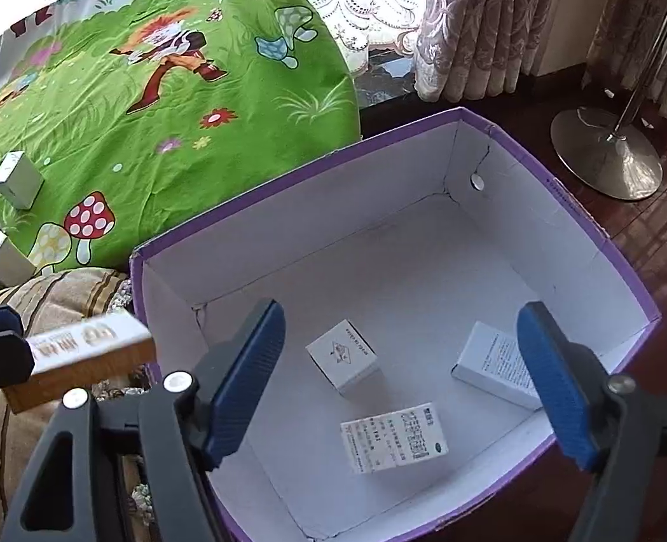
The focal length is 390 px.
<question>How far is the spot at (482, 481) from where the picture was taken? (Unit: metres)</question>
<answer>Around 0.207 m.</answer>
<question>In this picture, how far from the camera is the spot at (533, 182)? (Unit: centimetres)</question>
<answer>Its depth is about 27.3 cm.</answer>
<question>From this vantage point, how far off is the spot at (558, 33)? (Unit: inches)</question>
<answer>Approximately 37.1 in.</answer>
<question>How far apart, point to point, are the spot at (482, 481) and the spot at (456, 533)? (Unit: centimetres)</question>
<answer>Roughly 62.6 cm.</answer>
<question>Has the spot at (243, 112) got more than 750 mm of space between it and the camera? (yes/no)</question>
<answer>No.</answer>
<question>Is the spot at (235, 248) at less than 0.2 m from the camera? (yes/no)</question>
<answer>No.</answer>
